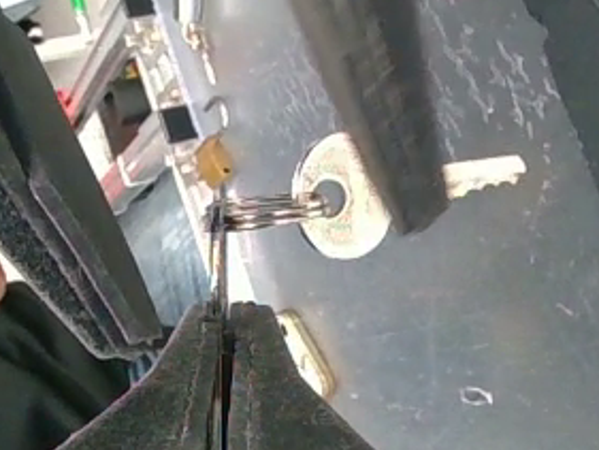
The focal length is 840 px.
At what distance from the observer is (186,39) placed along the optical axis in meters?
0.653

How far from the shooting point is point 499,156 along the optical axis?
398 mm

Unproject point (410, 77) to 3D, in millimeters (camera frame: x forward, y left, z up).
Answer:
(91, -12, 16)

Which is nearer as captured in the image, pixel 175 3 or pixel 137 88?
pixel 175 3

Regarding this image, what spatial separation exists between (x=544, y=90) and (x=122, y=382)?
2.817 ft

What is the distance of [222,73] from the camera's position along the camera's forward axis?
63.6 cm

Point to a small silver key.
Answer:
[224, 259]

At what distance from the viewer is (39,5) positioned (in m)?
1.896

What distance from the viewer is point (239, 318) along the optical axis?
0.428ft

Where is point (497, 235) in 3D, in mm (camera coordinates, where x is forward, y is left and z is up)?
(418, -98, -5)

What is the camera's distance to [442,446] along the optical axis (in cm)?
51.1

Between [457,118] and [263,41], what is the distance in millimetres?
194

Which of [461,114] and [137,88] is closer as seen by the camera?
[461,114]

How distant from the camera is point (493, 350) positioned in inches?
17.51

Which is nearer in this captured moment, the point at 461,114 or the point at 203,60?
the point at 461,114

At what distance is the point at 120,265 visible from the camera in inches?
4.22

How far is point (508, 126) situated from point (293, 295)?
0.918 ft

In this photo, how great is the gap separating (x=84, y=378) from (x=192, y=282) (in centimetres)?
25.0

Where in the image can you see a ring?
[273,210]
